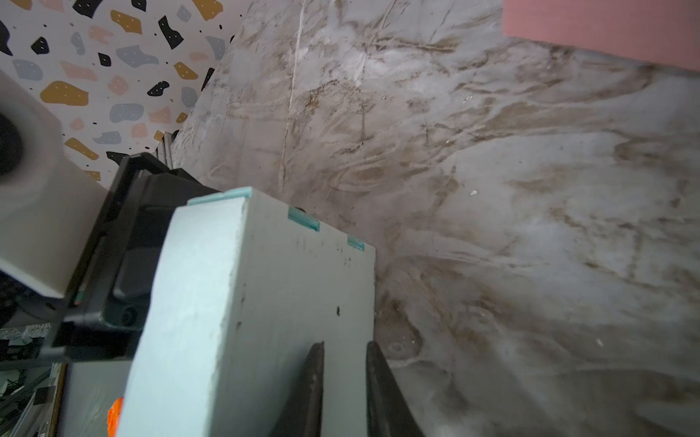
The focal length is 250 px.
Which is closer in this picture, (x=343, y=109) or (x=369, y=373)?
(x=369, y=373)

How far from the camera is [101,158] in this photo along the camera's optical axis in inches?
20.39

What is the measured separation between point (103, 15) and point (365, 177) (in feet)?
1.827

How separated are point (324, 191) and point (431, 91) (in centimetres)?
10.5

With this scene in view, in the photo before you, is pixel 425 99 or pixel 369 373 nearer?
pixel 369 373

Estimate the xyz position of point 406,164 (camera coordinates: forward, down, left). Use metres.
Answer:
(0.165, -0.032, -0.042)

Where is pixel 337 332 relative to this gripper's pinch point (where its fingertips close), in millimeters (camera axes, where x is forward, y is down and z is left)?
(18, 0, 2)

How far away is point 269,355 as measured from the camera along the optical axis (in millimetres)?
78

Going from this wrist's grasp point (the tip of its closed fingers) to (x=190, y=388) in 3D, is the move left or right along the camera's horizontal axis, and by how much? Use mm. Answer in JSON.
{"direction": "left", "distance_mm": 40}

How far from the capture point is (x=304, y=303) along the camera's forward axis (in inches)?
3.75

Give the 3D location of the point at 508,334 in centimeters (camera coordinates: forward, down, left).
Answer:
(11.1, 5.0, -7.5)

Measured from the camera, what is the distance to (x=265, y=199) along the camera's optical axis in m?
0.085

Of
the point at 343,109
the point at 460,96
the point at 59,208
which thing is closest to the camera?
the point at 59,208

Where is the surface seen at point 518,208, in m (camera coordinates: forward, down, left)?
(0.122, -0.004, -0.087)

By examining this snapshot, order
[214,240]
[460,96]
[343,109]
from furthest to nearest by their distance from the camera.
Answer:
[343,109] > [460,96] > [214,240]

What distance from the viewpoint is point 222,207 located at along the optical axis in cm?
8.3

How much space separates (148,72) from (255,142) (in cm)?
37.4

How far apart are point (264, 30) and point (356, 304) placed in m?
0.412

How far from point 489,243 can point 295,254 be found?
98 mm

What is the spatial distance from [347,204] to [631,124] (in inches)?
5.86

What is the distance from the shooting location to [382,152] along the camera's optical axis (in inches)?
7.11

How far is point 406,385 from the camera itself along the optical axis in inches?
5.11

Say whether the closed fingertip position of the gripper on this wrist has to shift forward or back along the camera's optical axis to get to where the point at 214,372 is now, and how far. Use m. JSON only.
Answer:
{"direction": "back", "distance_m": 0.030}

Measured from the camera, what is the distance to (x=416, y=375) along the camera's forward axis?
12.8 centimetres

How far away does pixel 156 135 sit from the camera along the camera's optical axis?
0.543 metres

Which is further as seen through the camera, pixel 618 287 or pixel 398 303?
pixel 398 303

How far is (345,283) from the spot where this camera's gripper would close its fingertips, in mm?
34
